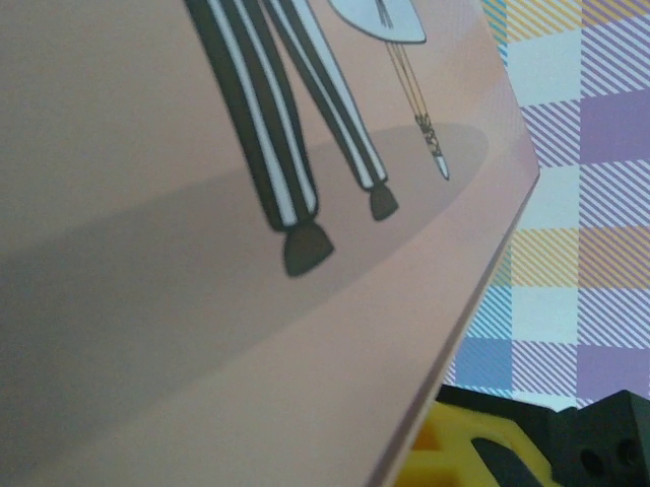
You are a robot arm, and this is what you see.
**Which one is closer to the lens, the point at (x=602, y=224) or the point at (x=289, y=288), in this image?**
It's the point at (x=289, y=288).

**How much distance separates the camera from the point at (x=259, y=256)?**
About 0.037 metres.

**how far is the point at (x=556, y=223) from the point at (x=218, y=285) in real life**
About 0.639 metres.

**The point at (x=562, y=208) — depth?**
Around 0.561 metres.

